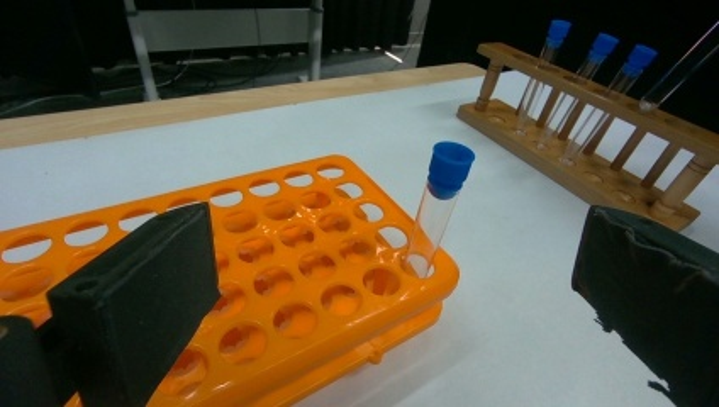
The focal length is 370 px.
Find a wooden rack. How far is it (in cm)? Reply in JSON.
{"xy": [597, 180], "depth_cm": 34.4}
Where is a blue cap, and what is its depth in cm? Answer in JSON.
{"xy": [453, 156], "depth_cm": 14.5}
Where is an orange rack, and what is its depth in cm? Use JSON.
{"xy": [323, 302], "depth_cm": 16.7}
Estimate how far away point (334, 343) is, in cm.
15.2
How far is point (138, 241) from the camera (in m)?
0.067
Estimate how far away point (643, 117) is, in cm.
28.6
